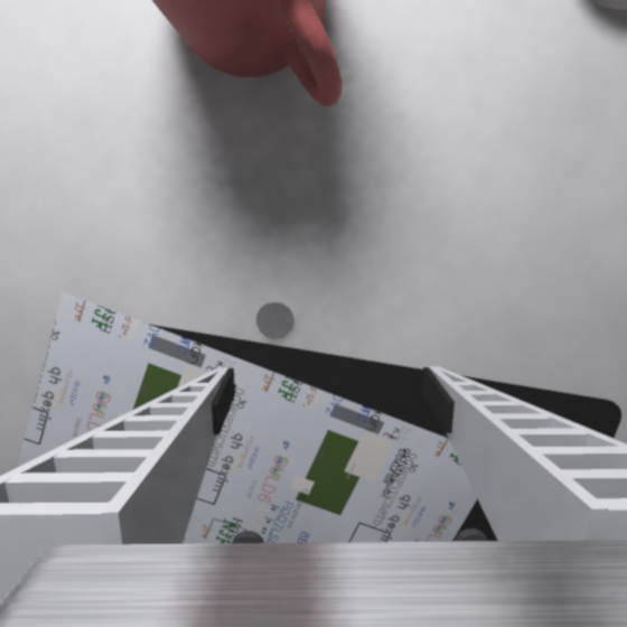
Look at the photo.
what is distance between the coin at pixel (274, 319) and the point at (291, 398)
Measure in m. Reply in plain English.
The real-world distance between the coin at pixel (274, 319) and the point at (291, 398) is approximately 0.053 m.
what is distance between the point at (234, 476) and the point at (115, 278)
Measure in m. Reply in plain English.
The real-world distance between the point at (234, 476) and the point at (115, 278) is approximately 0.150 m.
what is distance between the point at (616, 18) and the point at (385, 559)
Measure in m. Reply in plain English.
The real-world distance between the point at (616, 18) and the point at (385, 559) is approximately 0.284 m.
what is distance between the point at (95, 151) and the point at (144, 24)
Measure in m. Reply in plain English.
The real-world distance between the point at (95, 151) and the point at (144, 24) is approximately 0.071 m.
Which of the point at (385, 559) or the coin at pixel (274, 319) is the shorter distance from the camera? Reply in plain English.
Of the point at (385, 559) and the coin at pixel (274, 319), nearest the camera position is the point at (385, 559).
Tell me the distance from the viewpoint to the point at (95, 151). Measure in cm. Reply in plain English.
From the lens, the point at (95, 151) is about 23.3 cm away.
